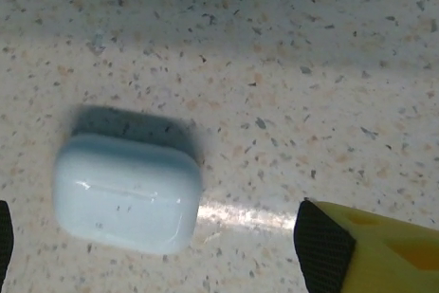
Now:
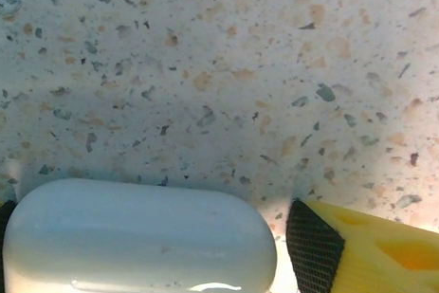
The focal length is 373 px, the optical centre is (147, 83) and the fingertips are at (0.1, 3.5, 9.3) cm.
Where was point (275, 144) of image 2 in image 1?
[229, 149]
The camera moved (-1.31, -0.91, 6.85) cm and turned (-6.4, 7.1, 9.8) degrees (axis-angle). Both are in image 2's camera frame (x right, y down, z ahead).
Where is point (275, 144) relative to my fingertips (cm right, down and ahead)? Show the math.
Same point in image 1: (229, 149)
Lens distortion: small
Corrected for the turn = (229, 149) rotated by (6.4, -7.1, -9.8) degrees = (187, 95)
Parallax in x = 187 - 275 = -88 px
Pixels from centre = 187 - 147 = 40 px
Depth = (focal length × move right - pixels from centre × move ahead) / parallax = (373 × (-1.31) - 40 × 6.85) / (-88) = (-488.63 - 274) / (-88) = -762.63 / (-88) = 8.7 cm
Right of the camera = (x - centre x) × depth / focal length = (275 - 147) × 8.7 / 373 = 3.0 cm
Down from the camera = (y - centre y) × depth / focal length = (144 - 83) × 8.7 / 373 = 1.4 cm
Offset = (right, down, depth) - fingertips = (3.0, 1.4, 8.7) - (0.1, 3.5, 9.3) = (2.9, -2.1, -0.6) cm
Between the fingers? no
